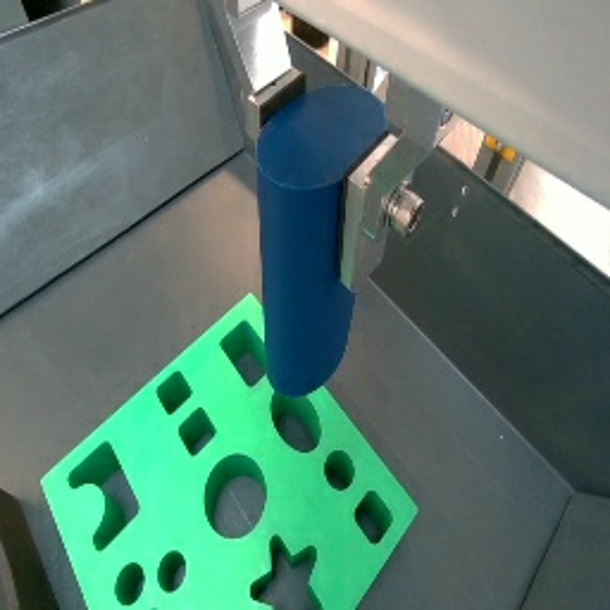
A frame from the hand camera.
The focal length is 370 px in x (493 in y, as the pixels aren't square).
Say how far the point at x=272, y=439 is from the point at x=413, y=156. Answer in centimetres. ~26.8 centimetres
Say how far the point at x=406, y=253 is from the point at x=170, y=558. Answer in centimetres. ~33.2 centimetres
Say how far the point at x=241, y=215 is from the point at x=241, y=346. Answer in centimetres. ~17.1 centimetres
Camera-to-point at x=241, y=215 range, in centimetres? ~52.5 centimetres
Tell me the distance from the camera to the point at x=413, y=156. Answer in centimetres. ~10.4 centimetres
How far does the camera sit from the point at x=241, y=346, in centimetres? ~41.5 centimetres
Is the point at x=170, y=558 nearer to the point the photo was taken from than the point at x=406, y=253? yep
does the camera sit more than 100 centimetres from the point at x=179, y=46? nope
